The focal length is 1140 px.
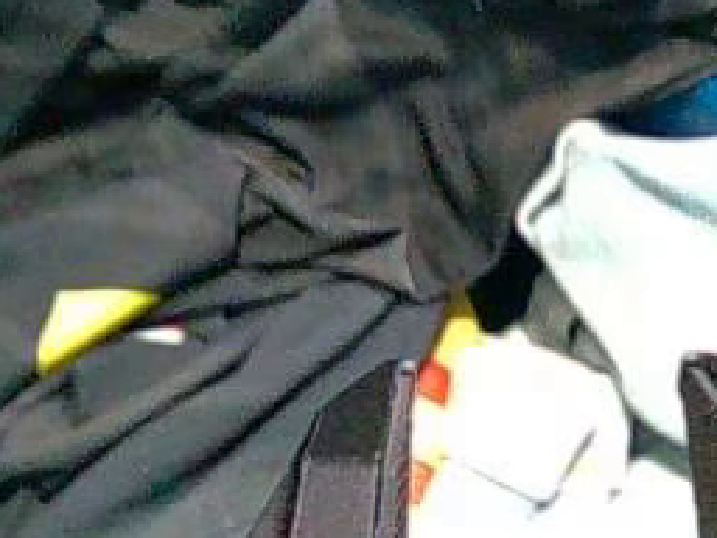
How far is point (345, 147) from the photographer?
10.72 inches

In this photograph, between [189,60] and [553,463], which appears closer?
[553,463]

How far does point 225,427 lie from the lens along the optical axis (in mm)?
225

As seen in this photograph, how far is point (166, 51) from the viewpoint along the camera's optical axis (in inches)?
10.61

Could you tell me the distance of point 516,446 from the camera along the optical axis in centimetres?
21.7

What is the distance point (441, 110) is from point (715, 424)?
6.77 inches

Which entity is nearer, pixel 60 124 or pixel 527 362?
pixel 527 362

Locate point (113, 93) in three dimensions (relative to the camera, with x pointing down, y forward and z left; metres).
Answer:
(-0.043, 0.280, 0.060)

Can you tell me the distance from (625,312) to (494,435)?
0.115 ft

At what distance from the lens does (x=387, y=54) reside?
266 millimetres

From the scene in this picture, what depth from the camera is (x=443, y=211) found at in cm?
25.6

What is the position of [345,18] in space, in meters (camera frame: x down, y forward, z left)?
(-0.060, 0.268, 0.003)

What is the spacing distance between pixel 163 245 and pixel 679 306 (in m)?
0.113

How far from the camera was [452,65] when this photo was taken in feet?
0.858

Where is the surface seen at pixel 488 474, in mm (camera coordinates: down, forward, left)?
(39, 217, -25)

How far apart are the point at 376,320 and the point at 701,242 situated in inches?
2.76

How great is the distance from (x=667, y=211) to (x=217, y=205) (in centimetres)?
10.1

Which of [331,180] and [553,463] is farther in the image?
[331,180]

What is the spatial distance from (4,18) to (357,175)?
90mm

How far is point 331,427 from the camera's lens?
0.094 meters

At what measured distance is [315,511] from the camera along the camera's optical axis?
84 millimetres
